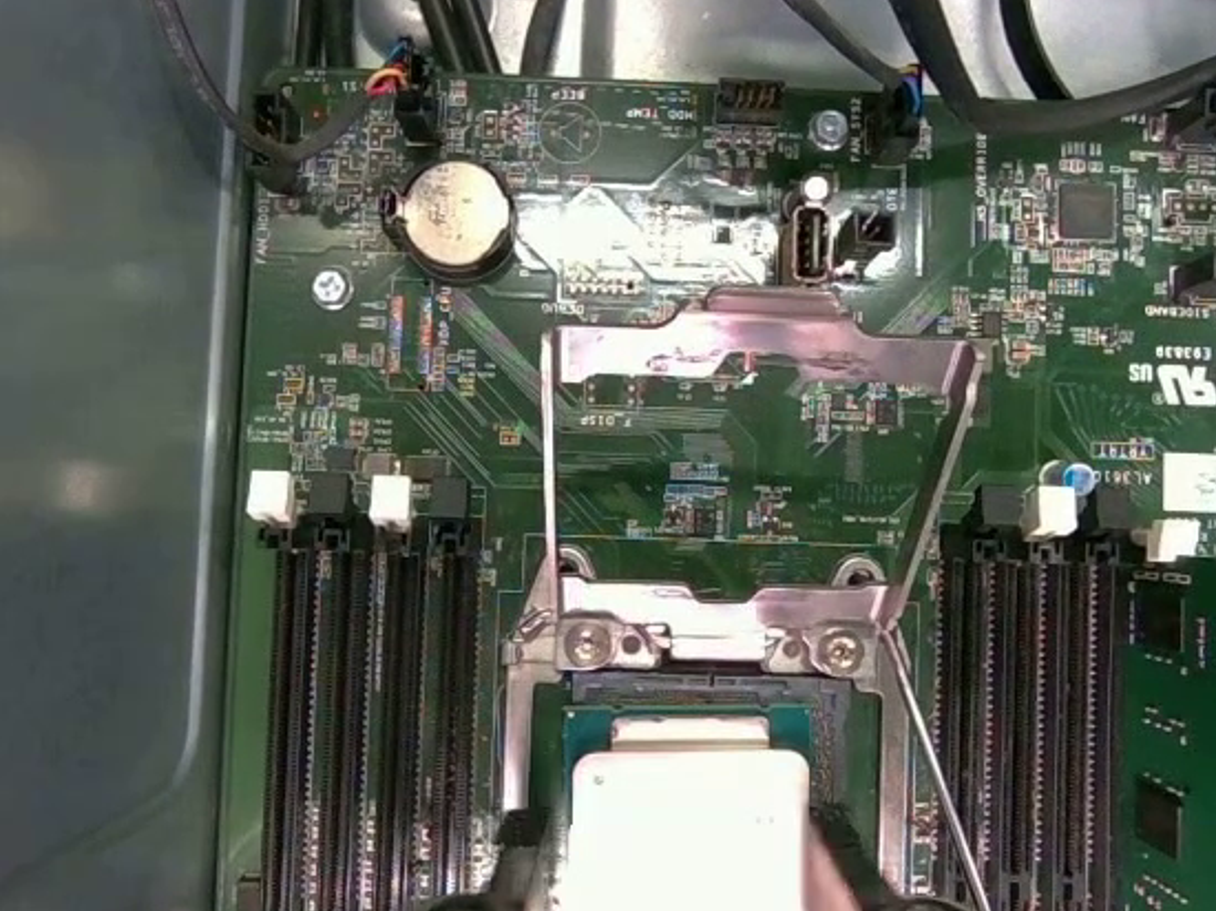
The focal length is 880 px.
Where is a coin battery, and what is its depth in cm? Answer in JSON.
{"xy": [452, 215], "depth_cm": 16.3}
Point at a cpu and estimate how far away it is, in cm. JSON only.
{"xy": [688, 872], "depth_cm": 15.4}
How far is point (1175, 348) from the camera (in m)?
0.171
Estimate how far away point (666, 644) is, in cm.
16.0
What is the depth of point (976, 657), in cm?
16.4
